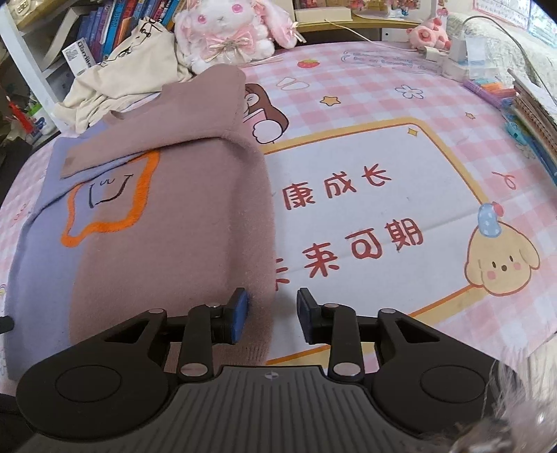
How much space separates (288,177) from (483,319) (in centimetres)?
20.7

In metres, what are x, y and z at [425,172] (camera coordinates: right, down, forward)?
(0.150, -0.058, 0.213)

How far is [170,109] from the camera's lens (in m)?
0.319

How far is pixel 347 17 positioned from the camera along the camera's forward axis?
1.307 ft

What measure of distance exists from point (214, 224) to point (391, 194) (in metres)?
0.152

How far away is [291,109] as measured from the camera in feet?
0.964

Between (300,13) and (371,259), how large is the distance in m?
0.521

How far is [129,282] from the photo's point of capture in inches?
7.35

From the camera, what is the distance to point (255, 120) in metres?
0.293

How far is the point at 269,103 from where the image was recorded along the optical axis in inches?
12.21

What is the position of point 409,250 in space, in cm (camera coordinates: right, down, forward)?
(10.6, 1.4, 17.7)

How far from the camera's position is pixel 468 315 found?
0.141 m

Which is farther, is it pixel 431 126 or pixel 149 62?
pixel 149 62

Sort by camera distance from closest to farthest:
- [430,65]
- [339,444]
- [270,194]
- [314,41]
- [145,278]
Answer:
[339,444] < [145,278] < [270,194] < [430,65] < [314,41]

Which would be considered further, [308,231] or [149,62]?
[149,62]

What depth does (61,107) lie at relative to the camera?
0.381 metres

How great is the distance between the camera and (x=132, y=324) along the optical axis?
0.077 metres

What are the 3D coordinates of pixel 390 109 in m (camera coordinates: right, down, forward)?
(0.149, -0.152, 0.271)

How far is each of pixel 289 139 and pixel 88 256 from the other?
0.236 m

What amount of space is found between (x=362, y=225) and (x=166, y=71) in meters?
0.439

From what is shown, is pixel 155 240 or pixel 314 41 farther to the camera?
pixel 314 41

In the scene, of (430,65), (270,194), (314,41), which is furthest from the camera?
(314,41)

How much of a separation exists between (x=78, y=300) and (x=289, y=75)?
15.76 inches
